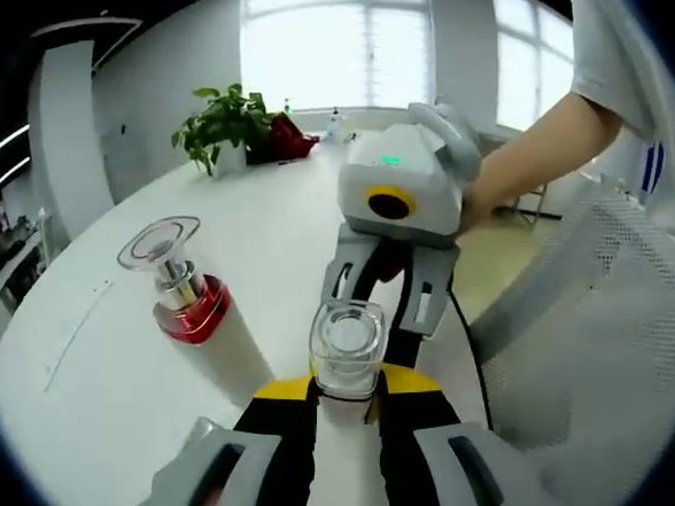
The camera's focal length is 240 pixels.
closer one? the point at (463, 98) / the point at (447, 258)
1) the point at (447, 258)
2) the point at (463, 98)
1

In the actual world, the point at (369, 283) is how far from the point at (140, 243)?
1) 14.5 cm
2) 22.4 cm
1

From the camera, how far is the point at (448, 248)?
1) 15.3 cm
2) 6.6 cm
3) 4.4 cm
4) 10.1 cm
1

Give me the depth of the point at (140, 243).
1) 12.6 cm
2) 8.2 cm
2

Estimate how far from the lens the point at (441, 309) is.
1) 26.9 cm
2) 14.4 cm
2

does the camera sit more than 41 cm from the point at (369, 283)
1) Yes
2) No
2

